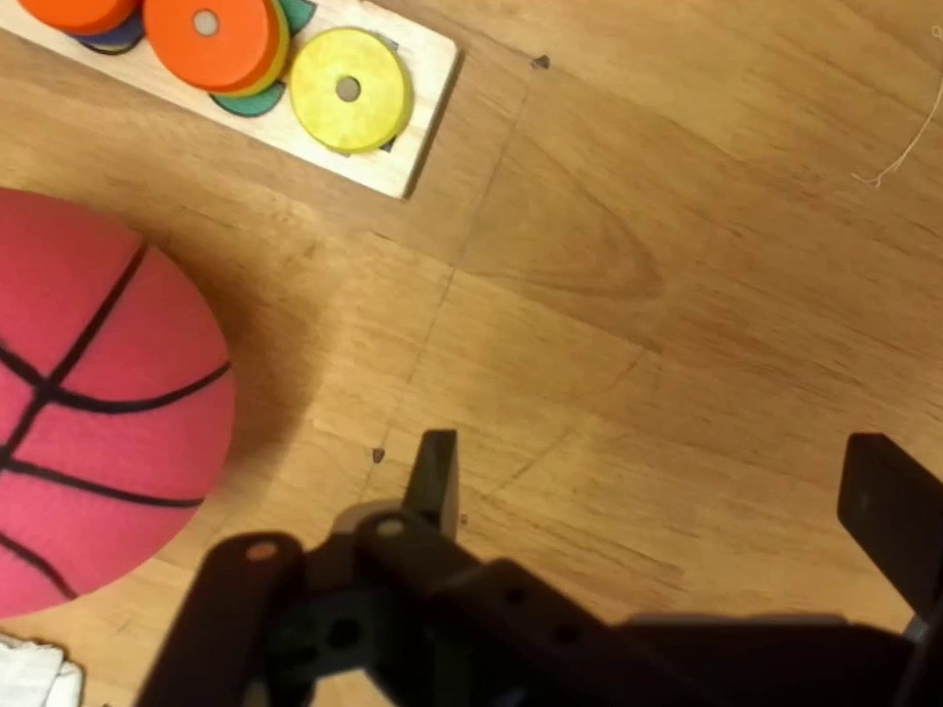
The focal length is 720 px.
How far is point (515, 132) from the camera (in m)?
0.24
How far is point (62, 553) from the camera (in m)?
0.17
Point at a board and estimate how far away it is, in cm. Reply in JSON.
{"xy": [428, 74], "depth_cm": 22.8}
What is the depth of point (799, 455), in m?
0.28
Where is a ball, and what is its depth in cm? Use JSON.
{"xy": [43, 413], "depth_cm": 16.0}
